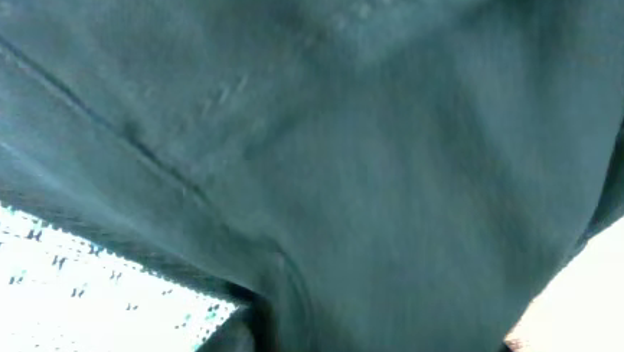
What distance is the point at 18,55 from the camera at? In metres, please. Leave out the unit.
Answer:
0.114
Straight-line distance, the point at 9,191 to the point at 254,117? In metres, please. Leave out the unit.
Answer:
0.059
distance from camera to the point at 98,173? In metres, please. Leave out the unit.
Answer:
0.114
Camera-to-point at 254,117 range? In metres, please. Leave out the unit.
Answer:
0.110
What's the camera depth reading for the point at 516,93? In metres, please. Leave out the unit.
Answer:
0.101
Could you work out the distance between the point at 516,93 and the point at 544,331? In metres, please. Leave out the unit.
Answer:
0.057
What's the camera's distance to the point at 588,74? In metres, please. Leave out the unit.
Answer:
0.099
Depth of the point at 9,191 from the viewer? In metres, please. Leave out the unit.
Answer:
0.116
